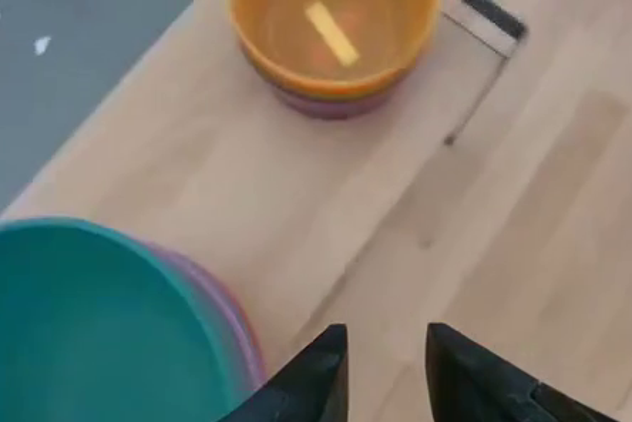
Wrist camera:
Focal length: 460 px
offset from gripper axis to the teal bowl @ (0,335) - left 6.7 inches, then down 1.9 inches
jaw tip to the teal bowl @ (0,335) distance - 7.8 inches
